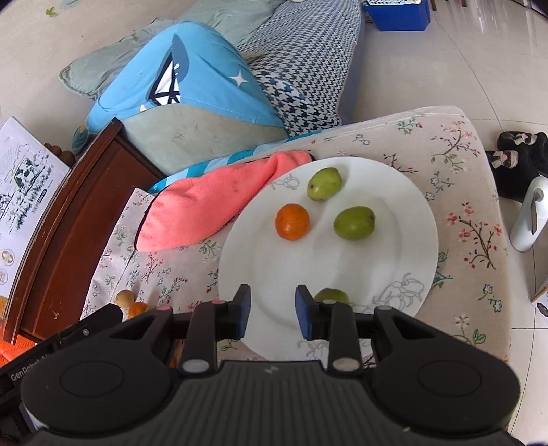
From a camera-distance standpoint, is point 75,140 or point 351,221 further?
point 75,140

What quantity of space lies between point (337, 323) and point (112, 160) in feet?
1.740

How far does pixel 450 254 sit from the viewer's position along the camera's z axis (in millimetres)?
163

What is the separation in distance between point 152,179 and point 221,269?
382 mm

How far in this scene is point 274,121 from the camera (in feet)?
1.228

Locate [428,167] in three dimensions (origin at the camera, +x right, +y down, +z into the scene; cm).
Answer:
(15.5, -6.2, 20.9)

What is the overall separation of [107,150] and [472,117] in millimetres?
977

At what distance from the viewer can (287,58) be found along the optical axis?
453 millimetres

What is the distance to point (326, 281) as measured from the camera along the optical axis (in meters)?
0.204

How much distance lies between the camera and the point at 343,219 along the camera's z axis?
19.9cm

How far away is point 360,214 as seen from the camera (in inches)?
7.56

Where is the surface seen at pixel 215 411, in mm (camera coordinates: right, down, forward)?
(-11, 36, 41)

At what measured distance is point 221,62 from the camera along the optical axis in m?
0.286

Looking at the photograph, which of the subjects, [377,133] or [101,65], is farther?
[101,65]

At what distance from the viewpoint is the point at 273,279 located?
0.755 ft

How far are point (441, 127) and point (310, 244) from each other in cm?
19.8

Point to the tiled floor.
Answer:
[514, 85]

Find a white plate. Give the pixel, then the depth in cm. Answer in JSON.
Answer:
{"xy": [404, 274], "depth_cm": 16.6}

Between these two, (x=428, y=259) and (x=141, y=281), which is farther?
(x=141, y=281)
